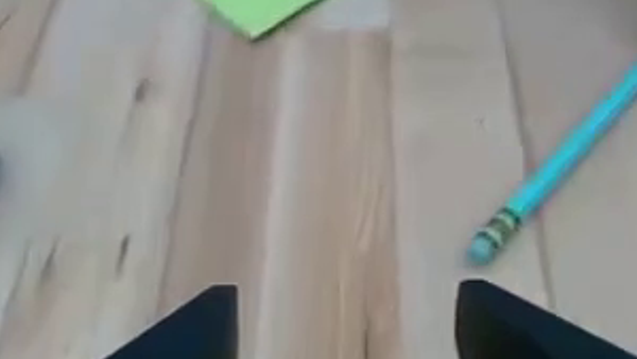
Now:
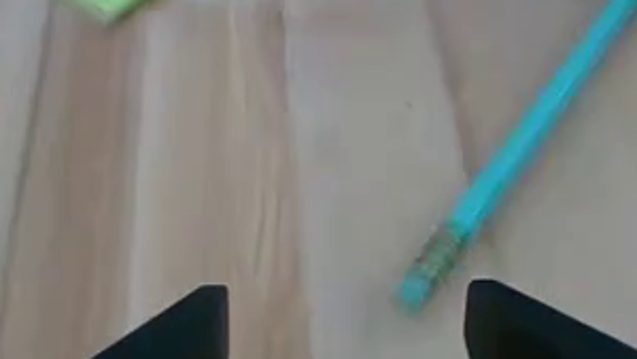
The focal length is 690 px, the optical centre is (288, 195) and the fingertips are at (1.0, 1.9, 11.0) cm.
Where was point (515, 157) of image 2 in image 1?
[562, 163]
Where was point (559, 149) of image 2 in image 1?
[597, 160]
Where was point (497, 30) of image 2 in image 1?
[557, 70]
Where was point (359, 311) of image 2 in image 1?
[438, 261]
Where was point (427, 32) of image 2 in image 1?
[503, 68]
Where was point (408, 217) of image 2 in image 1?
[478, 200]
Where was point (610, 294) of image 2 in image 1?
[623, 265]
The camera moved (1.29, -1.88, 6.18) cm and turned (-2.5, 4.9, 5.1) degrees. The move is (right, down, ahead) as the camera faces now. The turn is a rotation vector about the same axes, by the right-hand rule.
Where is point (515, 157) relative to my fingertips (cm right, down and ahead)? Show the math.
Same point in image 1: (562, 163)
Lens distortion: small
Without the rotation = (562, 163) rotated by (2.5, -4.9, -5.1) degrees = (492, 113)
Parallax in y = 113 − 157 = -44 px
Pixels from centre = 113 − 195 = -82 px
Depth = (focal length × move down − pixels from centre × move ahead) ÷ parallax = (690 × (-1.88) − (-82) × 6.18) ÷ (-44) = (-1297.2 − (-506.76)) ÷ (-44) = -790.44 ÷ (-44) = 18.0 cm
Right of the camera = (x − centre x) × depth ÷ focal length = (515 − 288) × 18.0 ÷ 690 = 5.9 cm
Down from the camera = (y − centre y) × depth ÷ focal length = (157 − 195) × 18.0 ÷ 690 = -1.0 cm
From the fingertips = (right, down, depth) − fingertips = (5.9, -1.0, 18.0) − (1.0, 1.9, 11.0) = (4.9, -2.9, 7.0) cm
Between the fingers? no
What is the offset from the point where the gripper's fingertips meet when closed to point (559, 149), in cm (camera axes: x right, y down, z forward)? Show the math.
Same point in image 1: (597, 160)
Lens distortion: small
Without the rotation = (597, 160) rotated by (2.5, -4.9, -5.1) degrees = (524, 107)
Parallax in y = 107 − 149 = -42 px
Pixels from centre = 107 − 195 = -88 px
Depth = (focal length × move down − pixels from centre × move ahead) ÷ parallax = (690 × (-1.88) − (-88) × 6.18) ÷ (-42) = (-1297.2 − (-543.84)) ÷ (-42) = -753.36 ÷ (-42) = 17.9 cm
Right of the camera = (x − centre x) × depth ÷ focal length = (559 − 288) × 17.9 ÷ 690 = 7.0 cm
Down from the camera = (y − centre y) × depth ÷ focal length = (149 − 195) × 17.9 ÷ 690 = -1.2 cm
From the fingertips = (right, down, depth) − fingertips = (7.0, -1.2, 17.9) − (1.0, 1.9, 11.0) = (6.0, -3.1, 6.9) cm
Between the fingers? no
